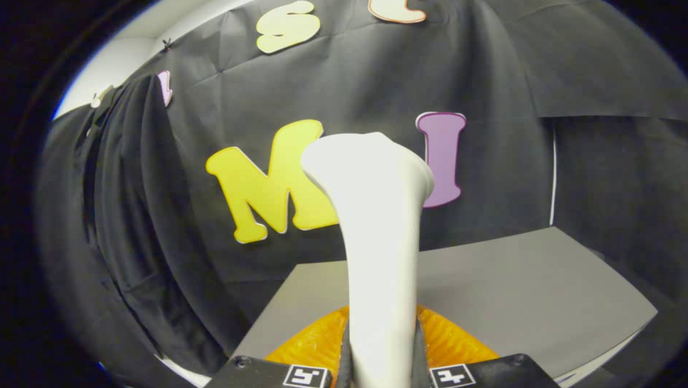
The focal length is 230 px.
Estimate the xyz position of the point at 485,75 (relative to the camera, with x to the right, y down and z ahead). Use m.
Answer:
(0.333, -0.362, 0.438)

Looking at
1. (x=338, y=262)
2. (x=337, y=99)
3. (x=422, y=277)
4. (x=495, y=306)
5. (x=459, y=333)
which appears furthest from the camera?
(x=337, y=99)

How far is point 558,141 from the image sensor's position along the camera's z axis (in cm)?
38.0

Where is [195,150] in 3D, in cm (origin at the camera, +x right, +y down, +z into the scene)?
(-44.8, -15.5, 57.8)

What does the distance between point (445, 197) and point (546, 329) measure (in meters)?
0.474

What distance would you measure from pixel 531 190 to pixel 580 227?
0.186m

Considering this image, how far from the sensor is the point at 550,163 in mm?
418

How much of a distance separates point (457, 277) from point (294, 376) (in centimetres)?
29.7

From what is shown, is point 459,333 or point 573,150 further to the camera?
point 573,150

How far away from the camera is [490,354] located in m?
0.058

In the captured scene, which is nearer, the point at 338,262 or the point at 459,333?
the point at 459,333

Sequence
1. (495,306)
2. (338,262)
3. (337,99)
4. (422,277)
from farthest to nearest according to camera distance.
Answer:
(337,99)
(338,262)
(422,277)
(495,306)

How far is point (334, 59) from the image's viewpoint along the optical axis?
0.499 meters

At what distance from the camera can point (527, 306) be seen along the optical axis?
0.563 ft

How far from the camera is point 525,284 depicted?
21.0cm

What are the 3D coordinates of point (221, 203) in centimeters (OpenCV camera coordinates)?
(-35.4, 2.1, 60.4)

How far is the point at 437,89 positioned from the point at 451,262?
17.98 inches

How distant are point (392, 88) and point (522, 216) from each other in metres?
0.522

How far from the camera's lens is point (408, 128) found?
527 mm

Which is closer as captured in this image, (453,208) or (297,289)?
(297,289)

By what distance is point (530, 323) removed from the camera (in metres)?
0.146

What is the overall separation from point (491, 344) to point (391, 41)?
694 mm

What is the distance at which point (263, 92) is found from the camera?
534 mm
